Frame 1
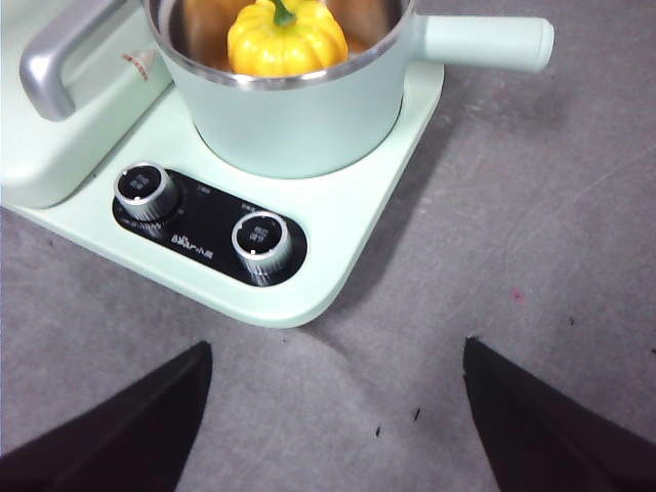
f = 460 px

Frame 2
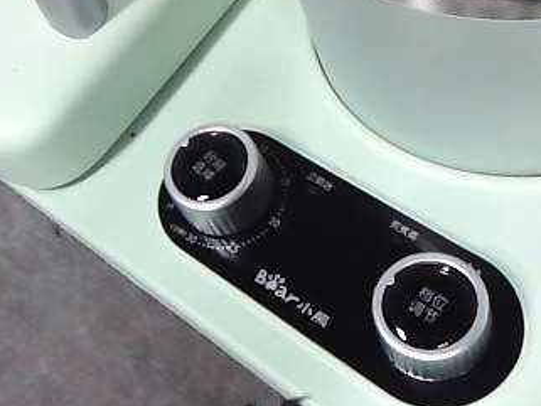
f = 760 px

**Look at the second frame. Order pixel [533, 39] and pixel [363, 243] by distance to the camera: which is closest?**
pixel [533, 39]

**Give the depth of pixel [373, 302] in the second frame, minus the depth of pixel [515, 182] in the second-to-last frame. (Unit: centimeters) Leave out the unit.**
-14.9

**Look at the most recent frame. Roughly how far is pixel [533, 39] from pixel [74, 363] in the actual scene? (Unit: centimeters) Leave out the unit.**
22.0

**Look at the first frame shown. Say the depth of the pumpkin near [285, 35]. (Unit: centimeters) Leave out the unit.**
30.0

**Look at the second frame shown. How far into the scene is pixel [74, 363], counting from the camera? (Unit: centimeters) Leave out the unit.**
31.4

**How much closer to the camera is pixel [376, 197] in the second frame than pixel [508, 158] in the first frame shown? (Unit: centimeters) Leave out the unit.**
12.4

